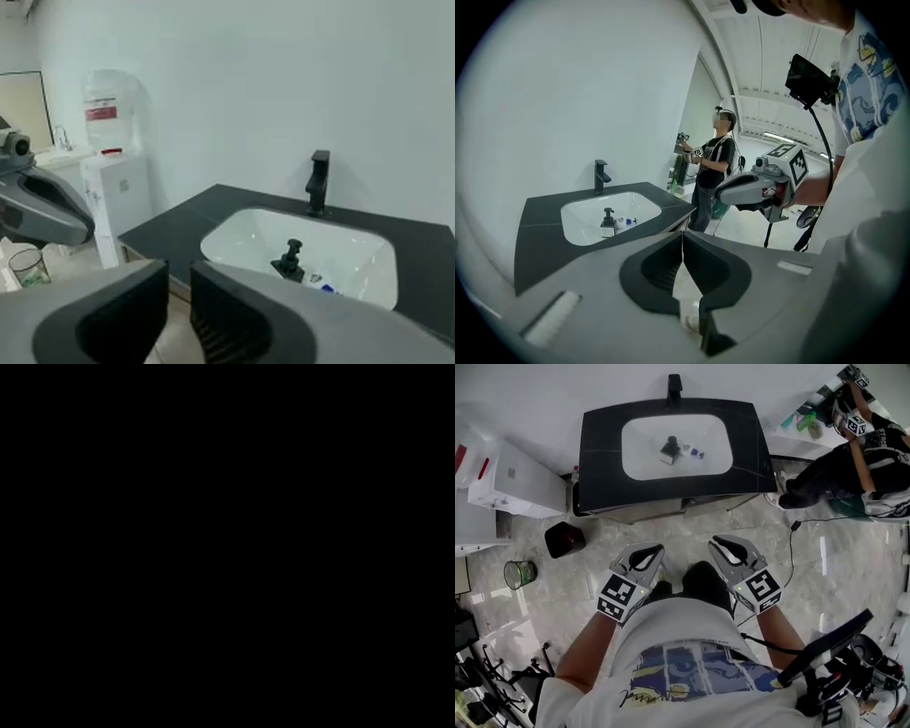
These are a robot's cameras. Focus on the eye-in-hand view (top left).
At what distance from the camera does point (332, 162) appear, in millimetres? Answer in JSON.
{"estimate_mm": 635}

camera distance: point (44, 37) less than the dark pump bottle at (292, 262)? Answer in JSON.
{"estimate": false}

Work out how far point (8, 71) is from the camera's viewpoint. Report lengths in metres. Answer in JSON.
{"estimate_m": 1.63}

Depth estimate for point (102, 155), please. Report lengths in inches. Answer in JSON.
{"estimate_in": 36}

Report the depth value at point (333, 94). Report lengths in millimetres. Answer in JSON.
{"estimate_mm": 567}

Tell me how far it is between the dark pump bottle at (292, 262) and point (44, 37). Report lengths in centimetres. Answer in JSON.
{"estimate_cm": 298}

